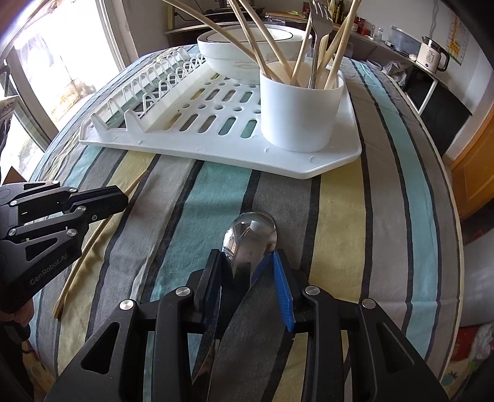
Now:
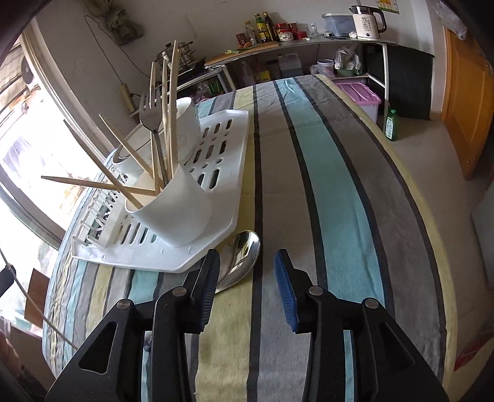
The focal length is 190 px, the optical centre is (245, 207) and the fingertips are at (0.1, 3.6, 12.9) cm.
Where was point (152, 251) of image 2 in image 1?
[247, 146]
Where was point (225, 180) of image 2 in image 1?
[342, 115]
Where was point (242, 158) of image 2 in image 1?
[350, 106]
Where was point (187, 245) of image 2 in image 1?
[307, 153]
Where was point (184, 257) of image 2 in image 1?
[305, 163]
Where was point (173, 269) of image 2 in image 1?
[294, 170]
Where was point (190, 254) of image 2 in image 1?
[314, 164]
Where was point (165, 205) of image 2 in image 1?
[325, 102]
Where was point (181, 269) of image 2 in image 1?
[303, 175]
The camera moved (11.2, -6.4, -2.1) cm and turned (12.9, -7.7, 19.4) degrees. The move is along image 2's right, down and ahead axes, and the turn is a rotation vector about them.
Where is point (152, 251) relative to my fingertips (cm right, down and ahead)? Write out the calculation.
In image 1: (247, 146)
Lens distortion: too large to triangulate
Depth by eye ≈ 18.3 cm
Right of the camera ≈ -10.0 cm
Down from the camera ≈ 4.7 cm
Offset = (right, down, depth) - fingertips = (-10.0, 4.7, 18.3) - (0.1, 3.6, 12.9) = (-10.1, 1.1, 5.4) cm
If I closed now, would that point be between the fingertips? no
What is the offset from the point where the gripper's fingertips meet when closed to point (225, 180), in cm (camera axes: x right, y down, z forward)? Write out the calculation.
In image 1: (342, 115)
Lens distortion: too large to triangulate
Depth by eye ≈ 20.2 cm
Right of the camera = (x - centre x) × depth / focal length = (225 - 245) × 20.2 / 190 = -2.1 cm
Down from the camera = (y - centre y) × depth / focal length = (180 - 207) × 20.2 / 190 = -2.9 cm
Offset = (right, down, depth) - fingertips = (-2.1, -2.9, 20.2) - (0.1, 3.6, 12.9) = (-2.2, -6.5, 7.3) cm
If I closed now, would that point be between the fingertips? no
